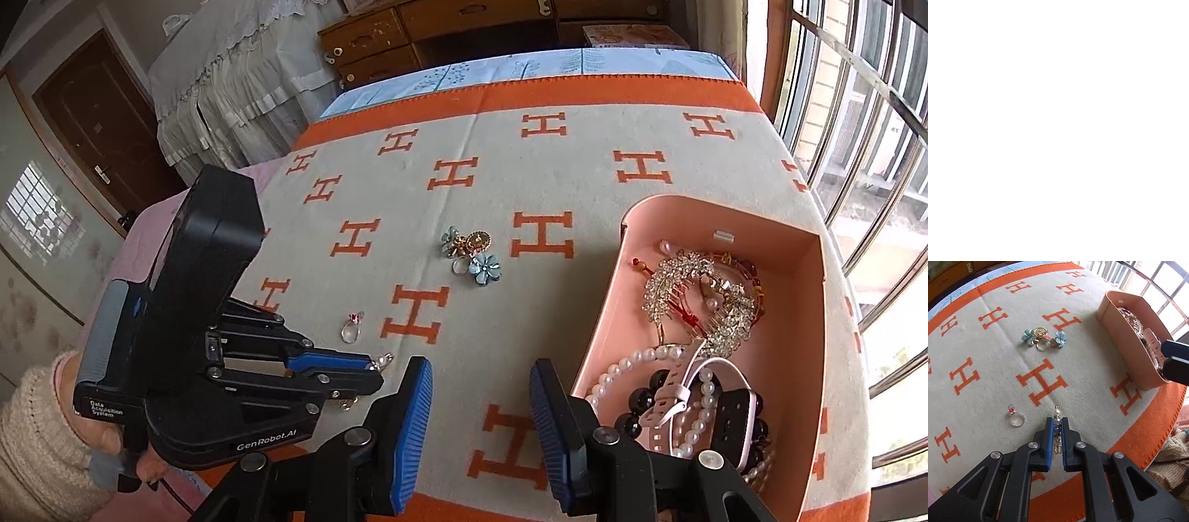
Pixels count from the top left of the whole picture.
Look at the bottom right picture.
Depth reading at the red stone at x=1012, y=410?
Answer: Roughly 13 cm.
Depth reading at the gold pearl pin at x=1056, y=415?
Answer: Roughly 13 cm.
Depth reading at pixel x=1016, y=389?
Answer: Roughly 14 cm.
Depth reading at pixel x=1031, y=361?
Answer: Roughly 15 cm.
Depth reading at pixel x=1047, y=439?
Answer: Roughly 9 cm.
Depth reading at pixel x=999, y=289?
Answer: Roughly 18 cm.
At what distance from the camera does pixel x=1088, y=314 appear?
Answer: 18 cm.
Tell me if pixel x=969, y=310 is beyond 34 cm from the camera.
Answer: Nope.
